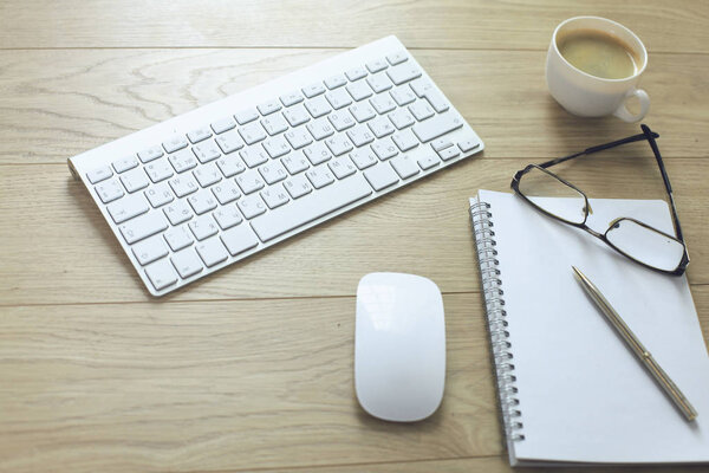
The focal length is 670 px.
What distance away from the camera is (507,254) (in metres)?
0.69

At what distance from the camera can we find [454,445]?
592mm

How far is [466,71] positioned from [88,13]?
0.48 m

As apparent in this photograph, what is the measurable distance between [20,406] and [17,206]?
211mm

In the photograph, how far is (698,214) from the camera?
762mm

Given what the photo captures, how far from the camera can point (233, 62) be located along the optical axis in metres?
0.82

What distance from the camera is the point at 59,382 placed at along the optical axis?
0.59 m

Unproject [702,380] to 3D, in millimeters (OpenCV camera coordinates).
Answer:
(329, 136, 635)

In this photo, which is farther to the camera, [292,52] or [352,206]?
[292,52]

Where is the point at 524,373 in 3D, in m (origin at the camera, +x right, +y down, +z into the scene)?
(0.16, 0.13, 0.62)

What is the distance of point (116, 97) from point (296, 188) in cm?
24

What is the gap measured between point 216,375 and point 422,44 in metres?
0.51

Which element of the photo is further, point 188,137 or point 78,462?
point 188,137

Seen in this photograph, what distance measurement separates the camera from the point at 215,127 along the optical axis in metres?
0.73

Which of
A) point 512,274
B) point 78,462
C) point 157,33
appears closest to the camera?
point 78,462

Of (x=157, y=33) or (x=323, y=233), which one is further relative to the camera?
(x=157, y=33)

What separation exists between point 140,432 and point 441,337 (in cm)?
27

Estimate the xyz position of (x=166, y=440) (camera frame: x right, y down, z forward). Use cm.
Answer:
(-16, 17, 57)

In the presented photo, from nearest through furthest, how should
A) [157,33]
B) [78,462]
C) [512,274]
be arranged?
[78,462]
[512,274]
[157,33]

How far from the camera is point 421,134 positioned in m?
0.76

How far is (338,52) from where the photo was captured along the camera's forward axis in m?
0.85

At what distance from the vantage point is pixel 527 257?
69 centimetres

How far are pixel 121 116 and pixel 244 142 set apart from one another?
0.15 metres
